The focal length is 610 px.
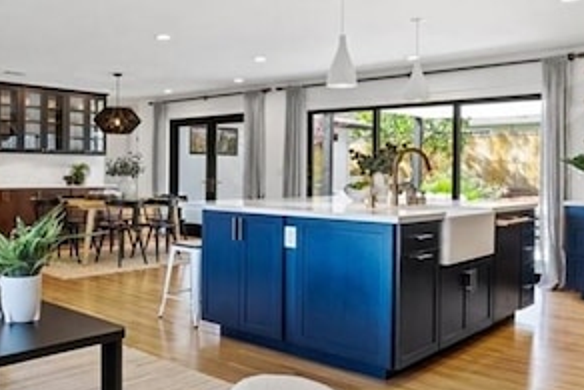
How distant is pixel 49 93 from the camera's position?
29.0 ft

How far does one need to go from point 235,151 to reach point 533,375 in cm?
704

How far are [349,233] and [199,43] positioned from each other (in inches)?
126

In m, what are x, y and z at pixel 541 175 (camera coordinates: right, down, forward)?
(2.52, -0.22, 7.16)

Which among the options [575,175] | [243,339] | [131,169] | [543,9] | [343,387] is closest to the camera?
[343,387]

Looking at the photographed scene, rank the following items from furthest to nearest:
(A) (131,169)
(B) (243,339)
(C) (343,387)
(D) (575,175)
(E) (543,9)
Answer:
(A) (131,169) > (D) (575,175) > (E) (543,9) > (B) (243,339) > (C) (343,387)

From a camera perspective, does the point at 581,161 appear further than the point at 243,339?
No

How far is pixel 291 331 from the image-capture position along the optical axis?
3.96m

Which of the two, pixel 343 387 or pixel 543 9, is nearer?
pixel 343 387

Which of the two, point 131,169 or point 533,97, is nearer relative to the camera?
point 533,97

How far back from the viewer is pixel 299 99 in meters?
8.95

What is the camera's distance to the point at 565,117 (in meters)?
7.00

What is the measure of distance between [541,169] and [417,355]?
157 inches

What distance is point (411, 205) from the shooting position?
15.2 feet

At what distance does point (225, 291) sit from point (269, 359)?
2.00 feet

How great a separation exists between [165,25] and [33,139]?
14.7 ft

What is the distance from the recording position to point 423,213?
384 centimetres

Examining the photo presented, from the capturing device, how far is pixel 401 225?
3.59 metres

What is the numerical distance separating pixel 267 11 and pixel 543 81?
3512 millimetres

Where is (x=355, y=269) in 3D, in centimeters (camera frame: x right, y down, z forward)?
(33, 43, 370)

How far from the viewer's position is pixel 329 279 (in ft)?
12.5

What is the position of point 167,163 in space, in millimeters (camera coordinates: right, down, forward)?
(-2322, -592, 10972)

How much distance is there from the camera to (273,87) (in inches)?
363
